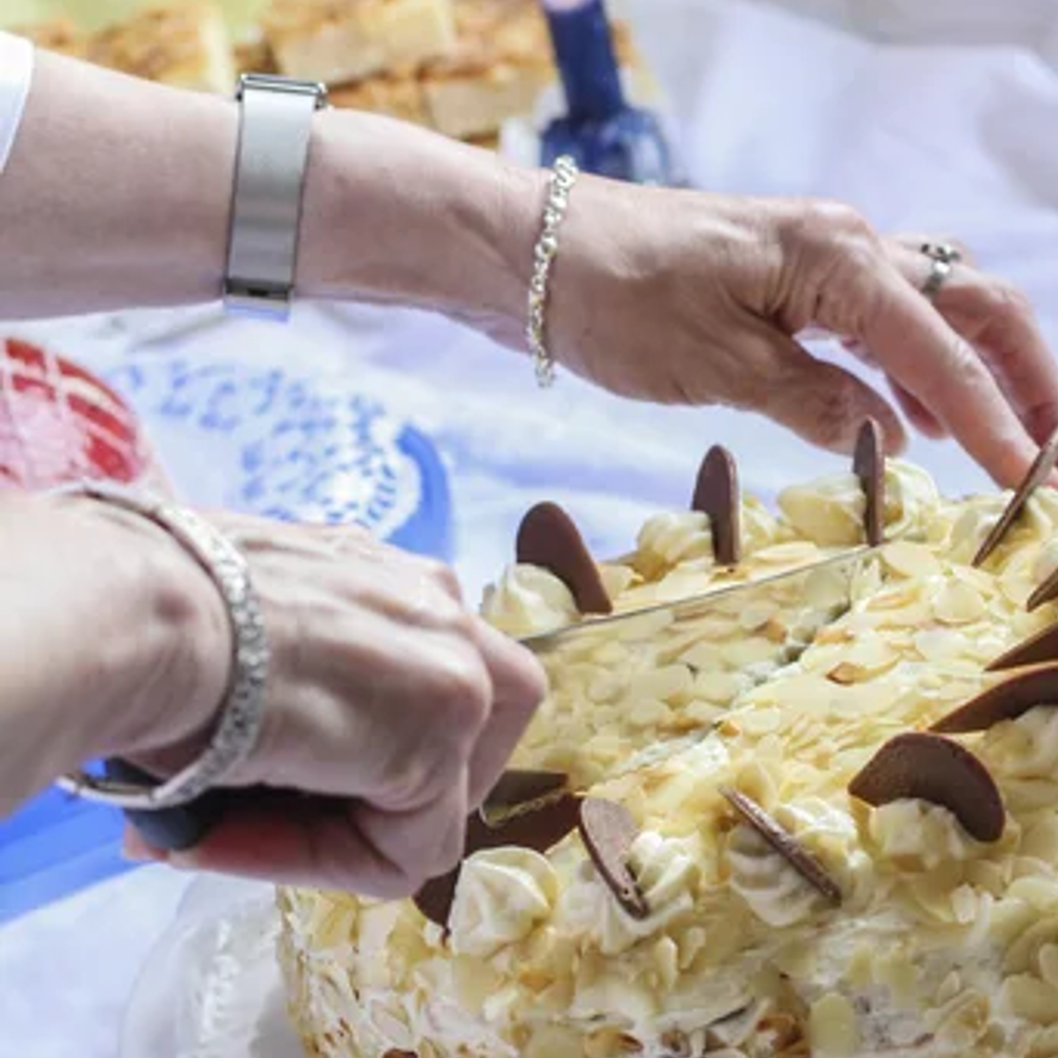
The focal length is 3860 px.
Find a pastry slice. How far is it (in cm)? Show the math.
Pixel: (360, 26)
Endpoints: (267, 38), (450, 10)
Size in pixels = sqrt((450 - 267)**2 + (38 - 10)**2) = 185 px
Actual size ~ 7.3 cm
Depth = focal length * actual size / size in pixels = 3860 * 7.3 / 185 = 152.3 cm
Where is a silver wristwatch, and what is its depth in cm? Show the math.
Pixel: (267, 193)
Endpoints: (255, 317), (279, 75)
Size in pixels = sqrt((279 - 255)**2 + (317 - 75)**2) = 243 px
Actual size ~ 6.6 cm
Depth = focal length * actual size / size in pixels = 3860 * 6.6 / 243 = 104.8 cm
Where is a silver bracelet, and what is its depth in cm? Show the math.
Pixel: (242, 660)
Endpoints: (190, 802), (196, 515)
Size in pixels = sqrt((196 - 190)**2 + (802 - 515)**2) = 287 px
Actual size ~ 5.9 cm
Depth = focal length * actual size / size in pixels = 3860 * 5.9 / 287 = 79.4 cm
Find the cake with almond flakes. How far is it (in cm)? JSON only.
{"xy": [839, 849], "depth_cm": 86.7}
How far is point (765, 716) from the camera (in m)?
0.914
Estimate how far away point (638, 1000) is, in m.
0.863
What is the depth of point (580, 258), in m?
1.036
